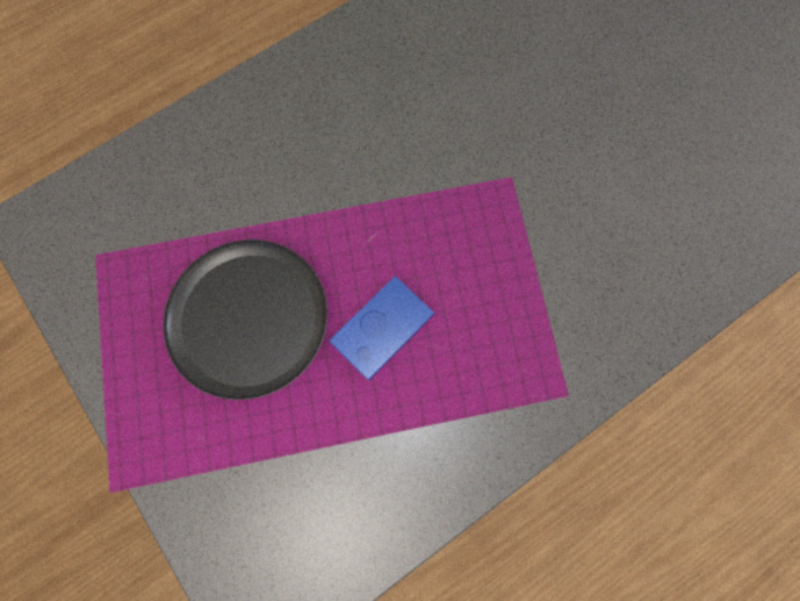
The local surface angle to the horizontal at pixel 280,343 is 0°.
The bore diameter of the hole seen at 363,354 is 1.5 centimeters.
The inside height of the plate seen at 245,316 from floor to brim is 1.1 centimeters.
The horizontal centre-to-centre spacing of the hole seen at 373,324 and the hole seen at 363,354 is 3.2 centimeters.
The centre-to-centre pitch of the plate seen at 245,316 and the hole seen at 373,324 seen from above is 12.8 centimeters.
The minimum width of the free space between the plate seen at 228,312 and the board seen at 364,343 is 0.6 centimeters.
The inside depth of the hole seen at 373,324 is 0.4 centimeters.
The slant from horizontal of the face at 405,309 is 0°.
